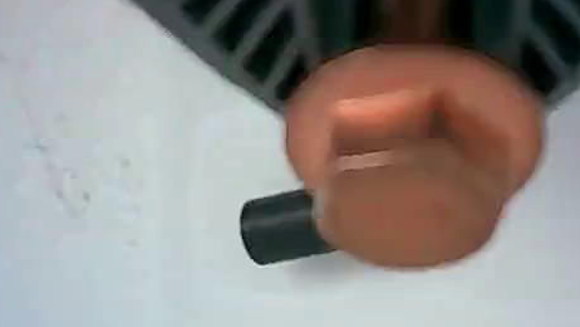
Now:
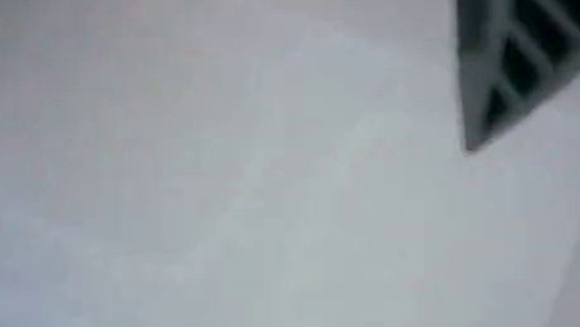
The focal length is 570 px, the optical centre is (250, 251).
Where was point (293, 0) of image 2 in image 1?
out of view
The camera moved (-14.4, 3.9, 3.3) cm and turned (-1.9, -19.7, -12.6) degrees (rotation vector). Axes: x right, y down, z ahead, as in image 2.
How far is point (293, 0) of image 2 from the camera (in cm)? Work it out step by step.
Match in image 1: out of view, so can't triangulate
Depth ≈ 25.0 cm
